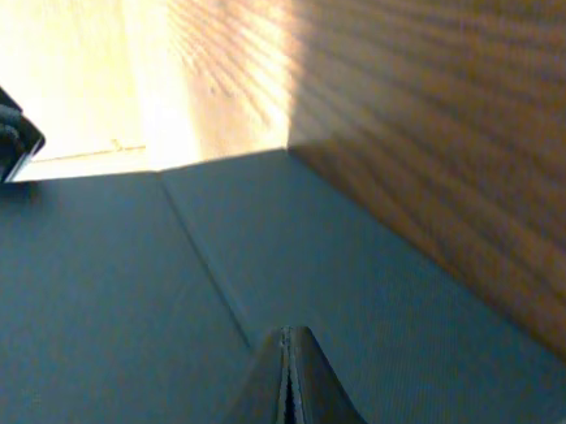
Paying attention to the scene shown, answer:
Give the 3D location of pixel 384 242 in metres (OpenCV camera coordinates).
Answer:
(0.044, 0.013, 0.183)

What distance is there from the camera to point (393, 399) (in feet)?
0.387

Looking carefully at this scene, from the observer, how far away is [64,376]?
0.121m

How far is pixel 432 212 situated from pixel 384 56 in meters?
0.065

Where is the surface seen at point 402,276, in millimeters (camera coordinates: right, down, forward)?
(47, 25, 164)

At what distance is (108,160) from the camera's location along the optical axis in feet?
2.721

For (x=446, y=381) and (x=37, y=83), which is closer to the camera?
(x=446, y=381)

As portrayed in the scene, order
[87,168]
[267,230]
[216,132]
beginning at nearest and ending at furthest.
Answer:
[267,230], [216,132], [87,168]

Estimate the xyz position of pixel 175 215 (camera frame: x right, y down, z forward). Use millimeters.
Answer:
(-51, 1, 201)

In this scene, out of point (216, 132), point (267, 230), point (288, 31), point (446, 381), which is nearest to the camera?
point (446, 381)

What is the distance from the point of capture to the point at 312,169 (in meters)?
0.246

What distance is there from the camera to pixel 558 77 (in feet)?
0.355

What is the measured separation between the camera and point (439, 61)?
0.469 feet

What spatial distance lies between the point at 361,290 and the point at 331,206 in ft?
0.209

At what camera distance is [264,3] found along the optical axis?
0.251 m

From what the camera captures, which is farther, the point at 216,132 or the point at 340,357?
the point at 216,132

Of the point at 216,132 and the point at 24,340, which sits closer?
the point at 24,340

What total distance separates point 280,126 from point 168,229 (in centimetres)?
11.4

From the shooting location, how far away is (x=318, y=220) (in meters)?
0.200

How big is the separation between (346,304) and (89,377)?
8.5cm

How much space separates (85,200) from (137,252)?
2.17 inches

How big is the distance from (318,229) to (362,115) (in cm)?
5.6

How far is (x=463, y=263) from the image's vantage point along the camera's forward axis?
0.511 ft
